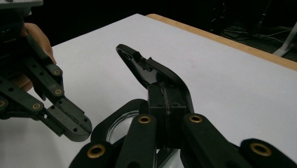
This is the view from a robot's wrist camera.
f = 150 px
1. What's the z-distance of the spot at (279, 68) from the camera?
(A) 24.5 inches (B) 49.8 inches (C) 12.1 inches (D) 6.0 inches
(C)
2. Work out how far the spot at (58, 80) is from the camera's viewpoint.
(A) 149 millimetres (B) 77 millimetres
(A)
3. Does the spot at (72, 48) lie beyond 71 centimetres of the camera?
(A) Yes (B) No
(B)
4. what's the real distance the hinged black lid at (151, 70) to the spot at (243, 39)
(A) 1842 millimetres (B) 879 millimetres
(A)
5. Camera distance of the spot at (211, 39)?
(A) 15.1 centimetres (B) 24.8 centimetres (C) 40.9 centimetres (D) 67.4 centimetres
(C)
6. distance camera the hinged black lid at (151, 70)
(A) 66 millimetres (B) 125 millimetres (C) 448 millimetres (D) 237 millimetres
(B)
